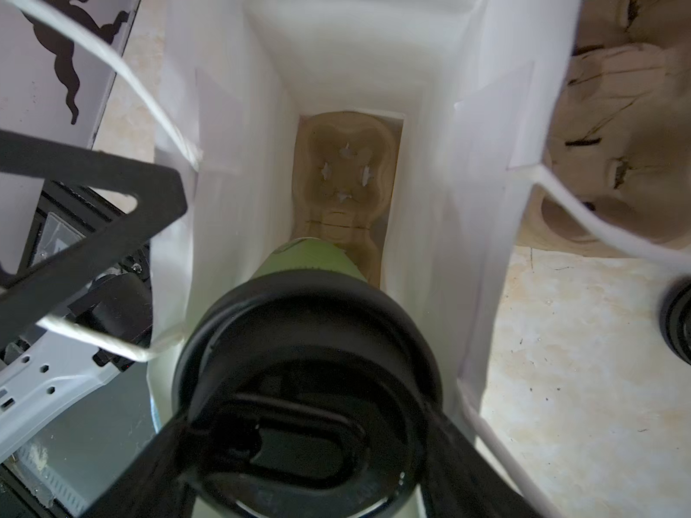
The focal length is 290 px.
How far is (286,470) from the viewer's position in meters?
0.080

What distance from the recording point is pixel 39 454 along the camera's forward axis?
18.75 inches

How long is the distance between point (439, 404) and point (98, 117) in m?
0.623

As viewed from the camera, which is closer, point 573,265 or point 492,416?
point 573,265

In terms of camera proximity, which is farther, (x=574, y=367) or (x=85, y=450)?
(x=85, y=450)

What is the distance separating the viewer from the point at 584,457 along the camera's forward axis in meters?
0.361

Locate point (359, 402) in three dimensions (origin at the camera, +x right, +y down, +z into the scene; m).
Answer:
(0.003, 0.035, 0.080)

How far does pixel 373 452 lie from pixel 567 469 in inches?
15.86

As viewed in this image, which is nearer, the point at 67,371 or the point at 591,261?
the point at 67,371

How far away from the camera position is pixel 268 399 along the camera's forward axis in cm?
7.4

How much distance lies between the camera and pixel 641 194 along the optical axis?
9.28 inches

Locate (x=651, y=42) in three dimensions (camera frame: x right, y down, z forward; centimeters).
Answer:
(20.9, -14.1, 22.7)

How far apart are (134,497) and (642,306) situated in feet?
1.449

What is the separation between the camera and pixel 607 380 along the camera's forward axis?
0.350 meters

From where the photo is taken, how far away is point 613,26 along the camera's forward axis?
23.8 centimetres

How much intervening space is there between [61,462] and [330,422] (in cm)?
70.6

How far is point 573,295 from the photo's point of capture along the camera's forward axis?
344 mm
